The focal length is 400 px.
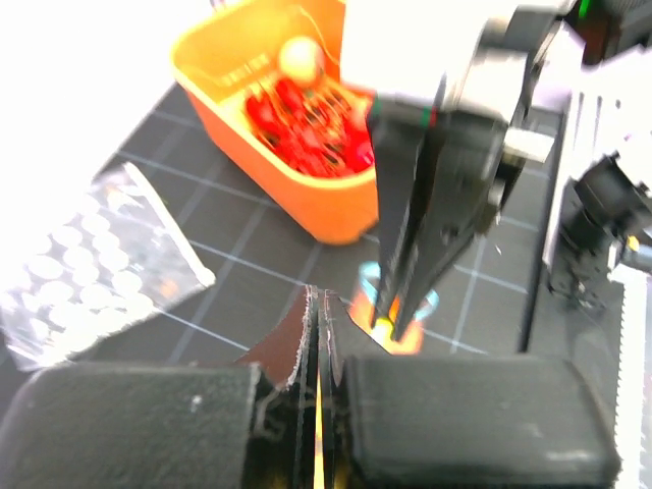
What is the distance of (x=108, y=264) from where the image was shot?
566mm

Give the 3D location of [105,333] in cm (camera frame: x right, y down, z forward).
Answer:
(-28.8, 11.3, 51.6)

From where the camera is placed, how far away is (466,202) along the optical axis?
17.4cm

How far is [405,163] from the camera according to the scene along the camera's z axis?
177 mm

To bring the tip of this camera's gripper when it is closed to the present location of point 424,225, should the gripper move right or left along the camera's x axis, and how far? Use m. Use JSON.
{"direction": "right", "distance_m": 0.050}

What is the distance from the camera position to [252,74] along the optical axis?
694mm

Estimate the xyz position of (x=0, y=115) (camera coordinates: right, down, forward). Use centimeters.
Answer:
(-43.7, -17.5, 52.9)

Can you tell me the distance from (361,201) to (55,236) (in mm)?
454

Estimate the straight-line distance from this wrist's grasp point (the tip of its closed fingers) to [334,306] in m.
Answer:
0.026

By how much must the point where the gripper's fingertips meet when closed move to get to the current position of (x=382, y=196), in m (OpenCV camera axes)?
(0.031, -0.043, 0.048)

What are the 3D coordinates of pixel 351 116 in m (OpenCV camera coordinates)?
(0.037, -0.190, 0.585)

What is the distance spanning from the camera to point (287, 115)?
0.661 m

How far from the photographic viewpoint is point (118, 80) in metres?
0.685

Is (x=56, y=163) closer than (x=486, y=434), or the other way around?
(x=486, y=434)

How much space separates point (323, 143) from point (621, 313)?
0.462m

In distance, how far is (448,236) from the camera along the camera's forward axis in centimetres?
19.2

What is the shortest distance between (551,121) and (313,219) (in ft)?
1.562

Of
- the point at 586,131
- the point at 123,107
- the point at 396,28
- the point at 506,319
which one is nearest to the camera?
the point at 396,28

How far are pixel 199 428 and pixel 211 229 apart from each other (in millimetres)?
595

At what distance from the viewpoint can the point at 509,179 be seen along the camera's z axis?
20.0cm

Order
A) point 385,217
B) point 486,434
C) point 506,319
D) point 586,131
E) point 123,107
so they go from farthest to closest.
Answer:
point 123,107, point 586,131, point 506,319, point 385,217, point 486,434

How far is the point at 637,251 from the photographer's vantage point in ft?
1.812

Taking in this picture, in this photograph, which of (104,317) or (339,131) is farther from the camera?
(339,131)

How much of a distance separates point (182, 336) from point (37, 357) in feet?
0.566

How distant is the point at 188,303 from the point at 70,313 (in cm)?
15.2

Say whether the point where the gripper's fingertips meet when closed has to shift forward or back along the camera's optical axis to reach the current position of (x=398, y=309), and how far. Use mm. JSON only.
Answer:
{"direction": "forward", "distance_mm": 75}

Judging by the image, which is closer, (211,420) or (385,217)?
(211,420)
